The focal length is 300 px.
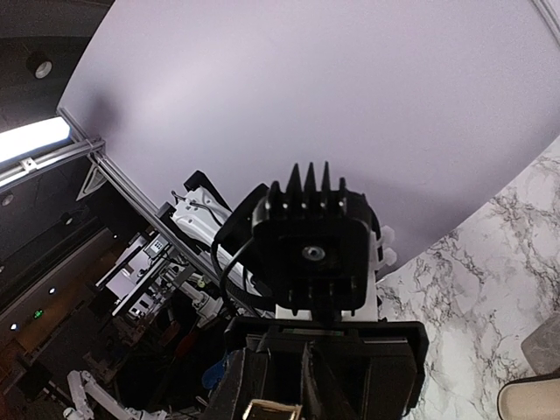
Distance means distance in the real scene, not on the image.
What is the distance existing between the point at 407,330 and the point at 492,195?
61.0 cm

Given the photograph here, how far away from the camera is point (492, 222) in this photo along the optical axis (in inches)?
18.43

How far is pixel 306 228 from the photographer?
85 millimetres

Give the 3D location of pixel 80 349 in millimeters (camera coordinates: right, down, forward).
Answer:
(-2029, 1493, 2507)

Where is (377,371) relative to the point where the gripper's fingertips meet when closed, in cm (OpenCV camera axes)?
(4.2, 1.5, 1.2)

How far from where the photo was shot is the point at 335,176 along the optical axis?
62.2 centimetres

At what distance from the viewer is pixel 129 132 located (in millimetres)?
681

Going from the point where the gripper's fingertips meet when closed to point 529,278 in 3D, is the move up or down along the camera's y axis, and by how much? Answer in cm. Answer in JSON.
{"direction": "down", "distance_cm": 5.0}

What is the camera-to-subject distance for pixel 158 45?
580mm

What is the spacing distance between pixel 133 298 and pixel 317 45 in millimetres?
892

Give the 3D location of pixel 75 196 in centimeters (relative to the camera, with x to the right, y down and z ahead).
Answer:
(-307.5, -18.3, 402.5)

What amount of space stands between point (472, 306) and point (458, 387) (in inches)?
5.27

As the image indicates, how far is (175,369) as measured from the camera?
2.88 m

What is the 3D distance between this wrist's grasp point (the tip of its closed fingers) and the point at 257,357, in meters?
0.03

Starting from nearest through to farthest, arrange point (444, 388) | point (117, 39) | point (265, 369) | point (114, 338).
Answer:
point (265, 369) < point (444, 388) < point (117, 39) < point (114, 338)

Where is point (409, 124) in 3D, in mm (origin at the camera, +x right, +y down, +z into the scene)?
(273, -167, 549)

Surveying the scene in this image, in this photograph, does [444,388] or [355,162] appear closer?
[444,388]

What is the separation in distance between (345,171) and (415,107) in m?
0.20

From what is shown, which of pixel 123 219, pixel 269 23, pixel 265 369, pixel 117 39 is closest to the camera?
pixel 265 369

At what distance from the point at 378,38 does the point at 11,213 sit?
15.137 ft

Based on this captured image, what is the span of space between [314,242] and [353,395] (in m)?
0.07

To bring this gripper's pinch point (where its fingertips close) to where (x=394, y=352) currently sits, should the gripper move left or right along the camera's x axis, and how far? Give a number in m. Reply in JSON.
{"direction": "right", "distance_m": 0.051}

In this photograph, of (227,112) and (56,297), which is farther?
(56,297)

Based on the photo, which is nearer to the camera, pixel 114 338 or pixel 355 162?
pixel 355 162

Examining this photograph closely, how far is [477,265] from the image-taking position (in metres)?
0.43

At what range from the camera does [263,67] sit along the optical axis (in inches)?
22.18

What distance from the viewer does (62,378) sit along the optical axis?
2126 mm
